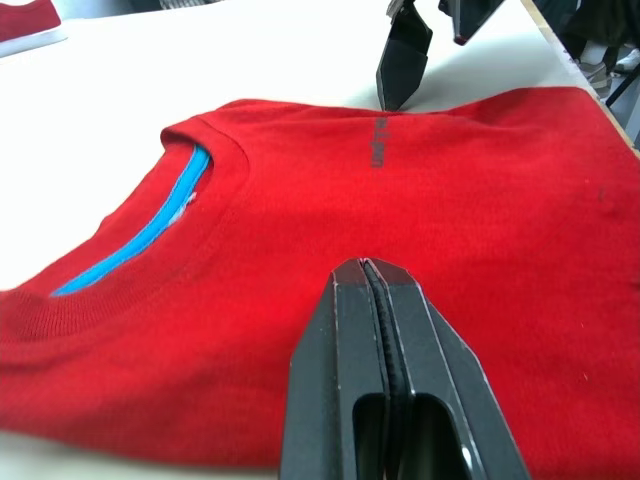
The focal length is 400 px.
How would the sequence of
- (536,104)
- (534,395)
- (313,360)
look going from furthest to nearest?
(536,104), (534,395), (313,360)

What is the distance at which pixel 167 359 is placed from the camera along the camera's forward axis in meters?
0.100

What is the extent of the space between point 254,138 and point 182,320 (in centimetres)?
10.1

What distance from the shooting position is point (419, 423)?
0.057 m

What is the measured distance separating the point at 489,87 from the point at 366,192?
0.454ft

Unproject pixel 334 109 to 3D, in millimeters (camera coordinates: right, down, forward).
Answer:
(8, -68, 206)

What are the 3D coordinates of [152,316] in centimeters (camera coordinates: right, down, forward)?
(-4.9, 2.3, 11.5)

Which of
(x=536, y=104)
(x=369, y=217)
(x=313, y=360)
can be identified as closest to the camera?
(x=313, y=360)

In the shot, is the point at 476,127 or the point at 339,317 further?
the point at 476,127

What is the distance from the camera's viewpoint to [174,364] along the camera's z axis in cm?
9.8

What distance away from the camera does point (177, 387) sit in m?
0.094

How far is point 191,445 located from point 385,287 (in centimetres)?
6.0

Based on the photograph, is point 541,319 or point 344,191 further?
point 344,191

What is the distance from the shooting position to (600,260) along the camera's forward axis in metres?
0.110

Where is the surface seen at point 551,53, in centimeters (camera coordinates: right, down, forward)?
(14.8, -11.9, 24.9)

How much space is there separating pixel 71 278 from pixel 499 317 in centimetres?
13.8

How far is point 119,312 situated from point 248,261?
0.137ft

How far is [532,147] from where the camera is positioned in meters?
0.154

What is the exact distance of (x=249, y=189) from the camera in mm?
151

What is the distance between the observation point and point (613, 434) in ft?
0.261

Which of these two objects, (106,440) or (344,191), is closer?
(106,440)

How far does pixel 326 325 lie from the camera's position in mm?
67

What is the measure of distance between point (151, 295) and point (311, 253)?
2.03 inches
